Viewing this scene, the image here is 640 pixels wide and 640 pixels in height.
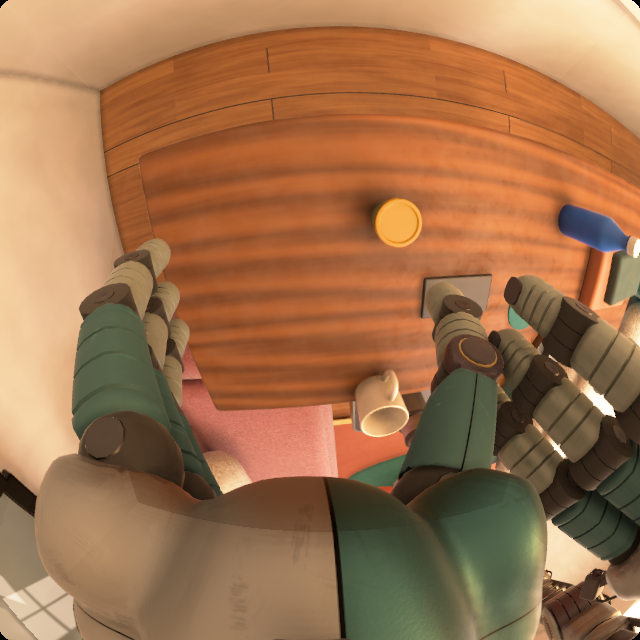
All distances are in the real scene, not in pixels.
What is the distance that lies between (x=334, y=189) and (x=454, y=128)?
0.690ft

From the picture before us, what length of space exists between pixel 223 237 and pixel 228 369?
0.805 feet

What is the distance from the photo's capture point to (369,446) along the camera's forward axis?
2.00 meters

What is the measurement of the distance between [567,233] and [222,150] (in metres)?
0.61

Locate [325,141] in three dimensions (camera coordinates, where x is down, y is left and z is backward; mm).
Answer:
(-237, -7, -304)

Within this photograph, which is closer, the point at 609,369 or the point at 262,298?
the point at 609,369

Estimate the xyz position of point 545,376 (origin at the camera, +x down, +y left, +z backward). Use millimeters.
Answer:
(28, -111, -98)

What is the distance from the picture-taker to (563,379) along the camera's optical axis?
0.313 feet

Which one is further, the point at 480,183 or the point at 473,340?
the point at 480,183

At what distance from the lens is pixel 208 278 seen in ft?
1.28

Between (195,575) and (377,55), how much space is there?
1.45 meters

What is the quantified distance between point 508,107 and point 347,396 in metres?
1.60

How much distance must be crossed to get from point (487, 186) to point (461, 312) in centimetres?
32.0

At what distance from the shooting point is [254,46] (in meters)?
0.72

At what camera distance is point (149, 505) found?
0.114 feet

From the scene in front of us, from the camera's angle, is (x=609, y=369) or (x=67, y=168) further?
(x=67, y=168)

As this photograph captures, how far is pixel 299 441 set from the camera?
1152 mm

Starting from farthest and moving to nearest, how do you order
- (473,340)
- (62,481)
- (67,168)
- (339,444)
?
(339,444)
(67,168)
(473,340)
(62,481)

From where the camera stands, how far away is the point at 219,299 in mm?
410

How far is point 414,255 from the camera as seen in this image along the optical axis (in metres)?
0.39

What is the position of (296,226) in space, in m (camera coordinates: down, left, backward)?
(-0.131, 0.033, -0.361)

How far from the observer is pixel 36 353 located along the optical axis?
0.57 meters

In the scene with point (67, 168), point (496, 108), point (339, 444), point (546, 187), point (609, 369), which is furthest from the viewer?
point (339, 444)
